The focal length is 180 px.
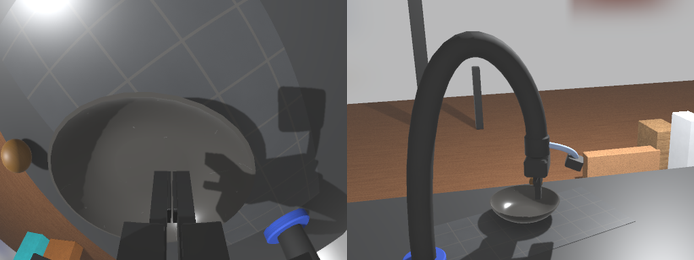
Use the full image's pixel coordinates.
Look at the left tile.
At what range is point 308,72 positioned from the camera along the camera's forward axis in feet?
0.46

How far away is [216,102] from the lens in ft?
0.49

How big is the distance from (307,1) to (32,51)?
0.855 feet

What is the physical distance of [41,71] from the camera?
129 mm

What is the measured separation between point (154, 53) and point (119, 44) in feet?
0.09

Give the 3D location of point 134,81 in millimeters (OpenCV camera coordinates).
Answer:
(-31, -38, 138)

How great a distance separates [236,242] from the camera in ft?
0.94

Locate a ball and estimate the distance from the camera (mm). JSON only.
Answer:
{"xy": [16, 155], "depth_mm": 141}

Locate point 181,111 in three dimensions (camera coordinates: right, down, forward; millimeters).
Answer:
(6, -13, 128)

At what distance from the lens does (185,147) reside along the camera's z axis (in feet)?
0.54

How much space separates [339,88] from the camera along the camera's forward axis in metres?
0.15

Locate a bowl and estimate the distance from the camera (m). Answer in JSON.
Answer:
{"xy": [142, 142], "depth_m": 0.161}

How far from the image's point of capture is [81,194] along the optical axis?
6.57 inches

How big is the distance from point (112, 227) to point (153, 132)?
0.408 ft

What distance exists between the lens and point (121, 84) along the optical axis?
0.14m
